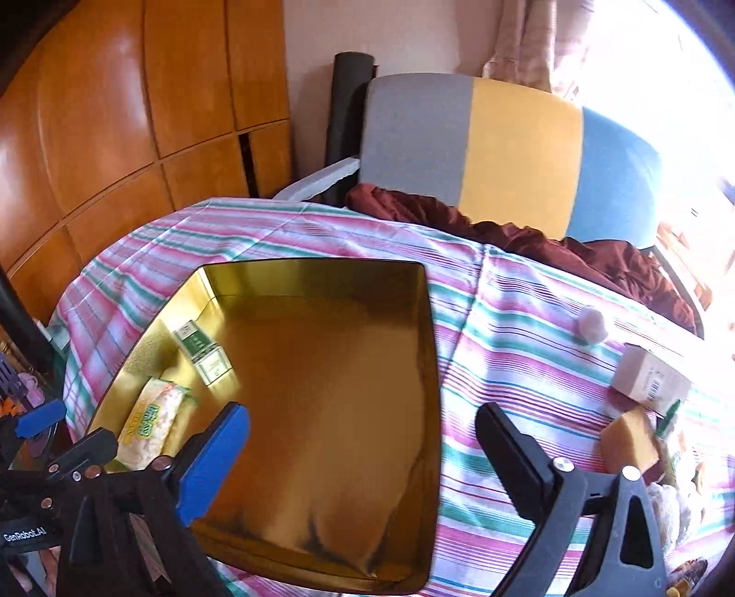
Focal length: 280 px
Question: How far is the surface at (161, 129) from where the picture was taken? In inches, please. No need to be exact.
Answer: 23 in.

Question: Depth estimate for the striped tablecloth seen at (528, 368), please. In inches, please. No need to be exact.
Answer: 9 in.

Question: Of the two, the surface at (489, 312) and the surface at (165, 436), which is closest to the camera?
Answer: The surface at (165, 436).

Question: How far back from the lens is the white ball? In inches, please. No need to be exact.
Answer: 10 in.

